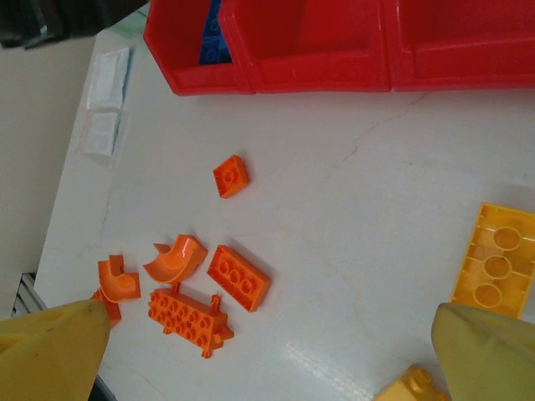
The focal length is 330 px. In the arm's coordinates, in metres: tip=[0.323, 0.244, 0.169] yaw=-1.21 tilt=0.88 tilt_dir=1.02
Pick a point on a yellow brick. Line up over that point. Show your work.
Yellow brick: pixel (495, 262)
Going straight down, the gripper lands at: (409, 288)
Error right in the image ≈ 0.050 m
Error up in the image ≈ 0.016 m
Image right, in the arm's axes = (cos(yaw), sin(yaw)) = (cos(-1.21), sin(-1.21)) = (0.353, -0.936)
Image up, in the arm's axes = (-sin(yaw), cos(yaw)) = (0.936, 0.353)
Move = error right × image right + error up × image up = 0.050 × (0.353, -0.936) + 0.016 × (0.936, 0.353) = (0.033, -0.041) m
Target = tip + move = (0.323, 0.244) + (0.033, -0.041) = (0.356, 0.203) m
Length of the move = √(0.033² + (-0.041)²) = 0.053 m
Lined up before moving (within 0.02 m)? 0.053 ≥ 0.02, so no
